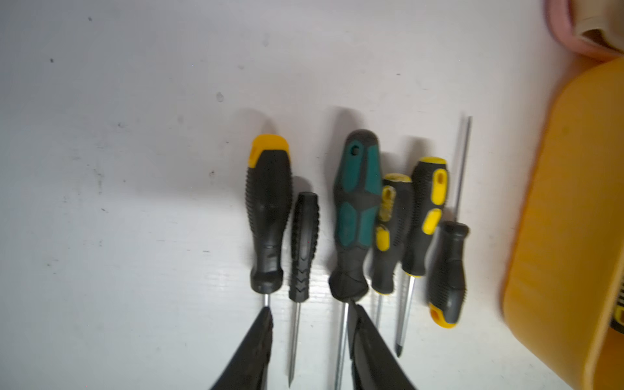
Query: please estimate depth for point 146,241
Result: about 5.9 inches
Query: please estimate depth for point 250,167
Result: about 5.0 inches
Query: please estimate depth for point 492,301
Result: about 7.6 inches
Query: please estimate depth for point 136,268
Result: about 5.9 inches
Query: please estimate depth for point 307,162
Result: about 6.2 inches
